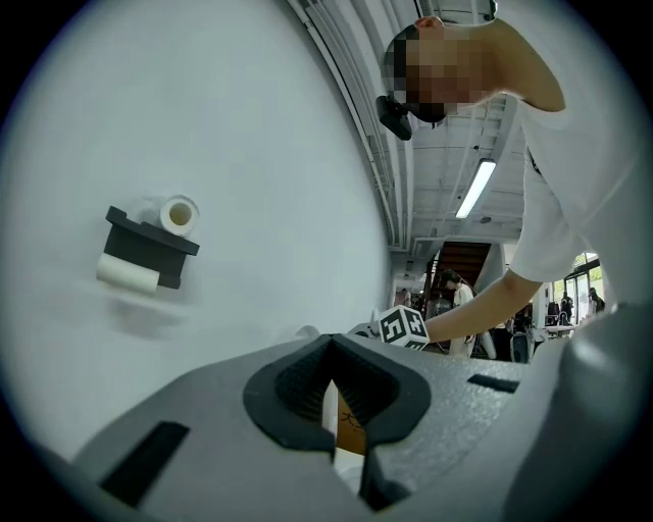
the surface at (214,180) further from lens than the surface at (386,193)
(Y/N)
N
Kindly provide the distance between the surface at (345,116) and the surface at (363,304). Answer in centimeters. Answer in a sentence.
Measured point to point, the surface at (345,116) and the surface at (363,304) are 191.4 centimetres apart.
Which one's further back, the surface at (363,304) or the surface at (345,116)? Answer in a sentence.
Measured from the camera, the farther of the surface at (363,304) and the surface at (345,116) is the surface at (363,304).
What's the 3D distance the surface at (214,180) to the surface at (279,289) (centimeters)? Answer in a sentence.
The actual distance between the surface at (214,180) and the surface at (279,289) is close to 40.9 centimetres.
